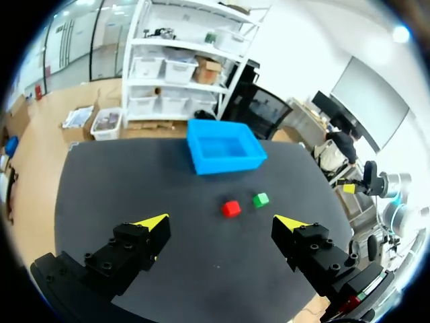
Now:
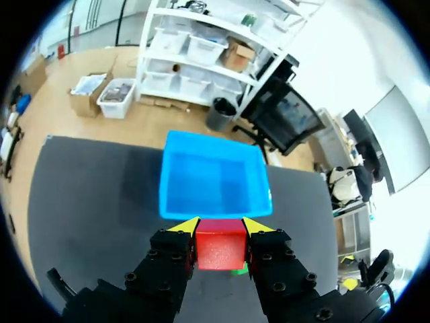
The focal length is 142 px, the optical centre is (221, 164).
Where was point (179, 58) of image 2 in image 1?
[159, 81]
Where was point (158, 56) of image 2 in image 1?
[140, 82]
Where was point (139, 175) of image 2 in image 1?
[171, 154]
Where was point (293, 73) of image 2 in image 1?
[256, 74]
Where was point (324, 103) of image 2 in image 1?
[291, 93]
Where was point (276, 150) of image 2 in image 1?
hidden
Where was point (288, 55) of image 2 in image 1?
[249, 60]
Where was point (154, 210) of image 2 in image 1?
[189, 172]
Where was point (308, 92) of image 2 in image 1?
[273, 88]
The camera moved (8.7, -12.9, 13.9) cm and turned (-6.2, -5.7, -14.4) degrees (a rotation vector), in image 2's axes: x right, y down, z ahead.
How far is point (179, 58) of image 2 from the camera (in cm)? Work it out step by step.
Same point in image 1: (159, 81)
Lens distortion: too large to triangulate
Depth ~ 85.2 cm
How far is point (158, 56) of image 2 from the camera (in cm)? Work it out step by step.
Same point in image 1: (140, 82)
Lens distortion: too large to triangulate
Depth ~ 79.5 cm
